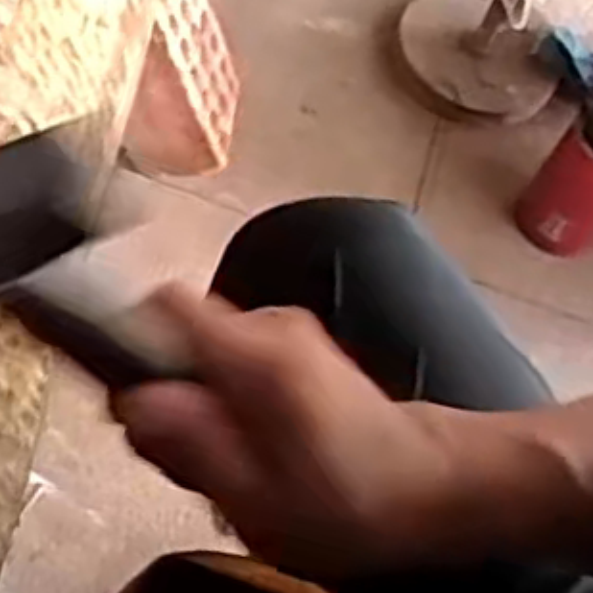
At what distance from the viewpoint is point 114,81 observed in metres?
0.55

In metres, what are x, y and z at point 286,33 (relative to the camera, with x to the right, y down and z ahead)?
(-0.011, -0.273, 1.216)

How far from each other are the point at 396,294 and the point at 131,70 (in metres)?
0.18

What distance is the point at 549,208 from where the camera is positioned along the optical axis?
1118mm

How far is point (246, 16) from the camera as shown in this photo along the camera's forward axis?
1.21 metres

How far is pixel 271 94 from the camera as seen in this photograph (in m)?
1.18

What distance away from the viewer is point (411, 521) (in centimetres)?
38.2

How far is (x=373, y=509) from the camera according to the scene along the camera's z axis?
1.217ft

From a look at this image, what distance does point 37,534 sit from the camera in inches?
35.58

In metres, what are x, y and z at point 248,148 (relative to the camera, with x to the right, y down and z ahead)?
(-0.048, -0.145, 1.143)

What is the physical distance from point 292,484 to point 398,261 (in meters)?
0.28

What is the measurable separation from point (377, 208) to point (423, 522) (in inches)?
10.59

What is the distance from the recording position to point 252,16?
1.21 metres

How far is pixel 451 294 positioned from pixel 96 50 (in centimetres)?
22.4

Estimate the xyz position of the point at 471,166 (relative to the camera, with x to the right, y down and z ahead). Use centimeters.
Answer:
(16.6, -12.6, 115.1)

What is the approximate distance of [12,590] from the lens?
88.4 cm
